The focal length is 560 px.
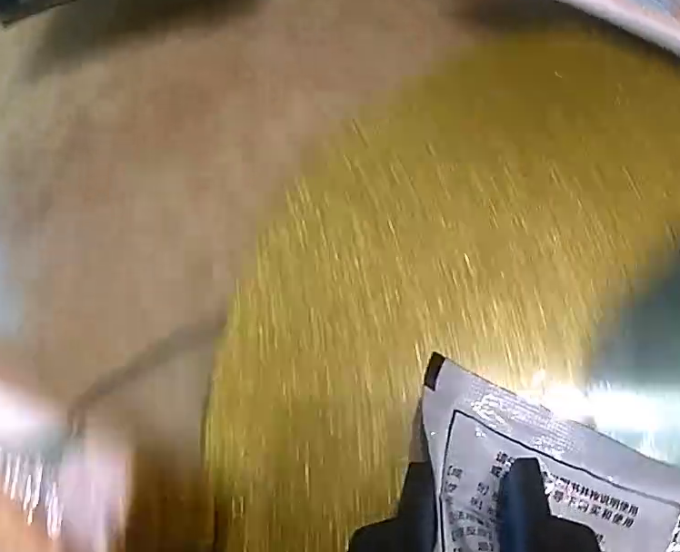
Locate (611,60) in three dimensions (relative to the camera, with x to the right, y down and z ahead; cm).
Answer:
(9.6, -8.4, 18.0)

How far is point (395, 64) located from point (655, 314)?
145 millimetres

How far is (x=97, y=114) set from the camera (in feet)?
0.786

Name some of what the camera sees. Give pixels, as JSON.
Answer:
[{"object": "silver sachet", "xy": [566, 514]}]

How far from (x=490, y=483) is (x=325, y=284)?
0.073 metres

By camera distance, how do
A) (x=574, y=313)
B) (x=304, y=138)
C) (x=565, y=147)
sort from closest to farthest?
(x=574, y=313) → (x=565, y=147) → (x=304, y=138)

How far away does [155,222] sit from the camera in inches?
8.10

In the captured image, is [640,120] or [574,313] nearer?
[574,313]

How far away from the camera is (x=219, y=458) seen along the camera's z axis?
14.3 cm

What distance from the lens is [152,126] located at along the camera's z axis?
0.749ft

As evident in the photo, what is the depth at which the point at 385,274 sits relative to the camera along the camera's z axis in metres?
0.157

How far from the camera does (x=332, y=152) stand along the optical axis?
17.8 centimetres

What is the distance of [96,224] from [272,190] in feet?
0.245

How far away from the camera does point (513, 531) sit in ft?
0.300

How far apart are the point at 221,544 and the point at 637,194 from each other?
0.159 m

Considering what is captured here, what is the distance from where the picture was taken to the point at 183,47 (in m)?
0.248

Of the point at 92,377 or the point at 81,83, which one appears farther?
the point at 81,83

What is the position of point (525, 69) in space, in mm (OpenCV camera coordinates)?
(63, -76, 183)
